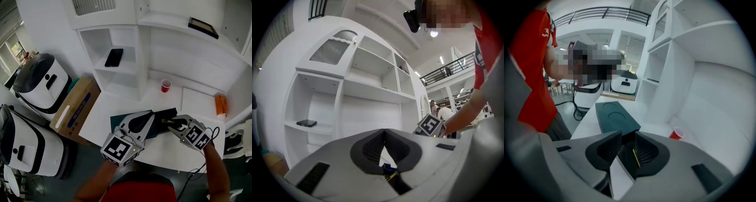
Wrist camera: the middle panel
As for the surface at (367, 113) and the surface at (419, 89), the farther away is the surface at (419, 89).
Looking through the camera, the surface at (341, 73) is about 24.3 cm away.
Looking at the surface at (392, 94) and the surface at (396, 98), the one further back is the surface at (396, 98).
The surface at (341, 73) and the surface at (396, 98) are 45.0 cm apart.
From where the picture was taken, the surface at (350, 66) is about 42.0 cm away.
From where the picture was taken, the surface at (355, 105) is about 48.6 cm away.
